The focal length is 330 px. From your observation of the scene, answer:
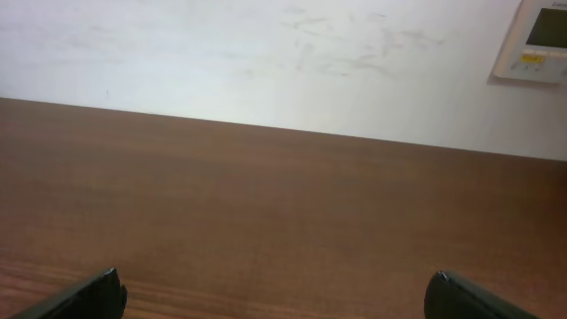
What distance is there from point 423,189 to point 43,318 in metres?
0.499

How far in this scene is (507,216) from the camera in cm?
45.3

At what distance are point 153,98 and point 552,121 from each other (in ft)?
2.431

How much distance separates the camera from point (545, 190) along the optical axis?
1.738 ft

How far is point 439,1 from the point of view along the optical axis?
52.5 cm

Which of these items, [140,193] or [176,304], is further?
[140,193]

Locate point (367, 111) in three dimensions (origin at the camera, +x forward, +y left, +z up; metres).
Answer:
(0.613, -0.155, 0.089)

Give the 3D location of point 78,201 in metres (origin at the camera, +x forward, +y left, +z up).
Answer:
(0.380, 0.245, -0.050)

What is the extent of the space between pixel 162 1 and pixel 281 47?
0.211m

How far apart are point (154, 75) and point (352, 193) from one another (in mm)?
413

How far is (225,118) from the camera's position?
24.77 inches

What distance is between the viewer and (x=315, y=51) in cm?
56.7

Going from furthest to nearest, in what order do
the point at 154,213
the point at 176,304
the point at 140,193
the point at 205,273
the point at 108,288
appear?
1. the point at 140,193
2. the point at 154,213
3. the point at 205,273
4. the point at 176,304
5. the point at 108,288

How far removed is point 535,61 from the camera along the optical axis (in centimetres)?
55.3

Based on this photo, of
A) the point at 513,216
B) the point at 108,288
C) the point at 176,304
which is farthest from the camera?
the point at 513,216

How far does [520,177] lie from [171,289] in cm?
58.1

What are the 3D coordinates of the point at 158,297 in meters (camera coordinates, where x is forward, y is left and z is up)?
(0.279, 0.109, -0.120)

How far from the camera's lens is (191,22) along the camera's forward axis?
0.552 m

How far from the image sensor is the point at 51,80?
1.989ft

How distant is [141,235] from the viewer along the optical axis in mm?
342

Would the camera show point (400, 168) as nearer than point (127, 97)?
Yes

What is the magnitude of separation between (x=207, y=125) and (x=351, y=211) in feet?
1.062

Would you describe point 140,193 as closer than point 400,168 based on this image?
Yes
